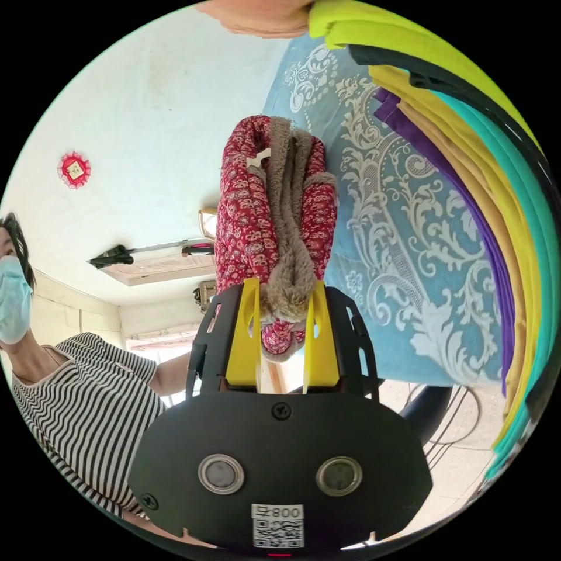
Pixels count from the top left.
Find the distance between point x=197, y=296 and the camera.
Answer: 99.0 in
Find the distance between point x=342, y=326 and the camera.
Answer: 3.2 in
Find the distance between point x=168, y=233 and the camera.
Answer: 46.1 in
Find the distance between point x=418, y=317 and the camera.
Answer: 5.5 in
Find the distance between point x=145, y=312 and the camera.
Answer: 107.2 in
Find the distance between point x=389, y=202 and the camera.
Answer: 6.1 in
